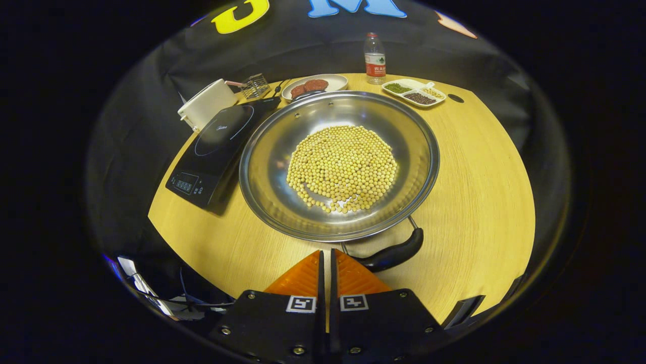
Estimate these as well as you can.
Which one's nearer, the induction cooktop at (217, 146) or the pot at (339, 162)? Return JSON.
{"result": "pot"}
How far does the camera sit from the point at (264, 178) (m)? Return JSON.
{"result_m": 0.217}
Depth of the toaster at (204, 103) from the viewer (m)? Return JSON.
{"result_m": 0.370}
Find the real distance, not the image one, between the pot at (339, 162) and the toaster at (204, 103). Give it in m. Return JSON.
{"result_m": 0.526}
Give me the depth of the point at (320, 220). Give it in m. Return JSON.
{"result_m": 0.199}
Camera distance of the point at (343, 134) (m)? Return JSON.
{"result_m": 0.259}
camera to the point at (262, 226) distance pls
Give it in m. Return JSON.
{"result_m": 0.234}
